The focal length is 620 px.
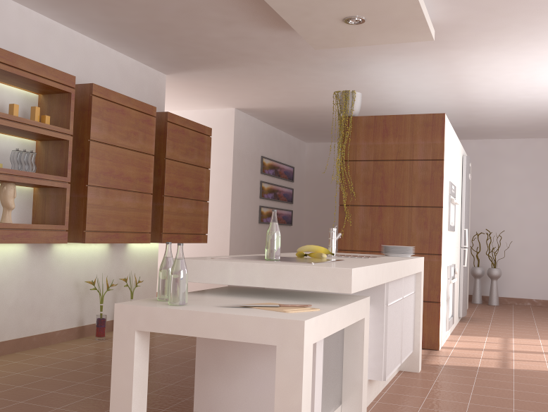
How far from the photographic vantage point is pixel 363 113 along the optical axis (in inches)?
315

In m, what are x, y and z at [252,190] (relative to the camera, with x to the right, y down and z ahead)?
(-0.29, -0.22, 8.53)

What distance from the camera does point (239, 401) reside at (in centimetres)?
261

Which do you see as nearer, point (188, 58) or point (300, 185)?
point (188, 58)

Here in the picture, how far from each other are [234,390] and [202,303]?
1.50 ft

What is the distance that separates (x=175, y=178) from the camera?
5.84 m

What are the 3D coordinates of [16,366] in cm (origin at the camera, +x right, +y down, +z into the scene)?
(-167, 104, 403)

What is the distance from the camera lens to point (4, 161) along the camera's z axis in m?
4.24

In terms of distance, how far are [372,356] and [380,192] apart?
2302mm

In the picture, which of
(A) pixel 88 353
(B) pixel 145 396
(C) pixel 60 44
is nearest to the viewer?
(B) pixel 145 396

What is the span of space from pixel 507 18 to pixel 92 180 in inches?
127

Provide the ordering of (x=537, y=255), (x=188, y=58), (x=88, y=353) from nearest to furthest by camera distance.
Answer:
(x=88, y=353)
(x=188, y=58)
(x=537, y=255)

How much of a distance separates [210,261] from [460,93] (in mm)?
4859

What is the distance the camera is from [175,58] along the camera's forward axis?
5.72m

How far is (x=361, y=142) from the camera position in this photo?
5.57 metres

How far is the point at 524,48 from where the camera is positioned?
16.8 ft

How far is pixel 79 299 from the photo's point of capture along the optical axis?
202 inches

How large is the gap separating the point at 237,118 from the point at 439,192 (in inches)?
136

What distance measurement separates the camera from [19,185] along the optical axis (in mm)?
4377

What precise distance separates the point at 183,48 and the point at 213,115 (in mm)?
2646

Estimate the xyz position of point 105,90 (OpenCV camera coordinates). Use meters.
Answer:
(-1.30, -0.89, 4.80)

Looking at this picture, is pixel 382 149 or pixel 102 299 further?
pixel 382 149

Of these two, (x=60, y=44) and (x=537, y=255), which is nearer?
(x=60, y=44)
